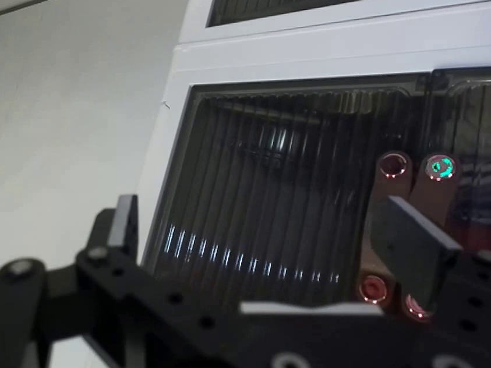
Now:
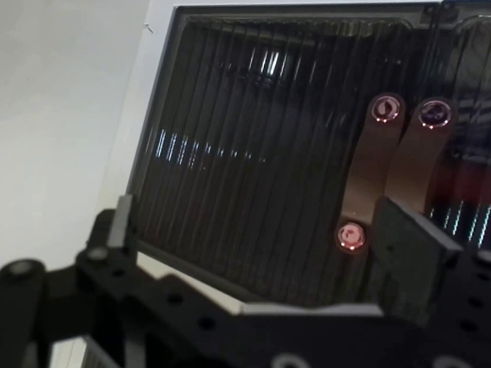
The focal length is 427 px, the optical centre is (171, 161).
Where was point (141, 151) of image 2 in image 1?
[156, 222]
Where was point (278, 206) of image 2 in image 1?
[294, 271]
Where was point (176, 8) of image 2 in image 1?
[191, 87]
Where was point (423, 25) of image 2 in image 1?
[419, 93]
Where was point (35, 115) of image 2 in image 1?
[44, 203]
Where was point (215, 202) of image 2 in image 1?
[231, 271]
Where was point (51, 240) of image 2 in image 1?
hidden
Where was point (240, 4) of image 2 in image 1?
[249, 86]
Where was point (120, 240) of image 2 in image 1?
on the gripper
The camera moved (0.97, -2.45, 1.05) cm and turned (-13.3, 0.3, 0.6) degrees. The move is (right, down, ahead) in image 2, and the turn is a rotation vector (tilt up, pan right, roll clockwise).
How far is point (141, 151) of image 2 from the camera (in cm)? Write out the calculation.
In image 1: (156, 222)
Lens distortion: small
Without the rotation = (156, 222) rotated by (13.3, -0.3, -0.6) degrees = (154, 123)
Shift in y = 123 - 151 = -28 px
Pixels from centre = 123 - 161 = -38 px
Depth = (focal length * move down - pixels from centre * move ahead) / shift = (427 * (-2.45) - (-38) * 1.05) / (-28) = (-1046.15 - (-39.9)) / (-28) = -1006.25 / (-28) = 35.9 cm
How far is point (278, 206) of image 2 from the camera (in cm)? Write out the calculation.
In image 1: (294, 271)
Lens distortion: small
Without the rotation = (294, 271) rotated by (13.3, -0.3, -0.6) degrees = (288, 168)
Shift in y = 168 - 206 = -38 px
Pixels from centre = 168 - 161 = 7 px
Depth = (focal length * move down - pixels from centre * move ahead) / shift = (427 * (-2.45) - 7 * 1.05) / (-38) = (-1046.15 - 7.35) / (-38) = -1053.5 / (-38) = 27.7 cm
